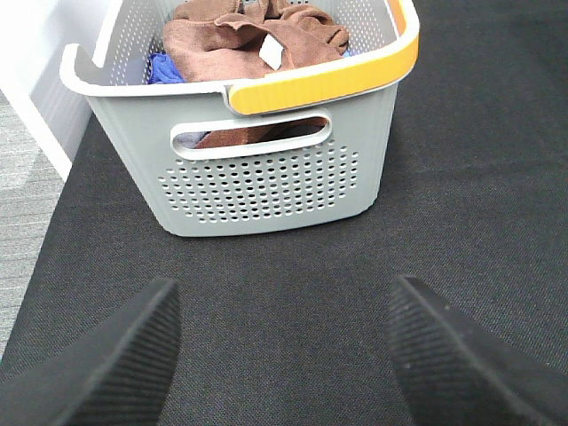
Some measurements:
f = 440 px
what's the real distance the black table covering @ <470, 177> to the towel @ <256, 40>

approximately 28.5 centimeters

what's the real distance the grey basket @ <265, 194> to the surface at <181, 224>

approximately 9.3 centimeters

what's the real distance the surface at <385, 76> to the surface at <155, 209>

approximately 23.5 centimeters

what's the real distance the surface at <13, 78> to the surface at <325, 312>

approximately 45.3 centimeters

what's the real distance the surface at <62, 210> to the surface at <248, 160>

approximately 25.3 centimeters

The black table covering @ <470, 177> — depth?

approximately 46.5 centimeters

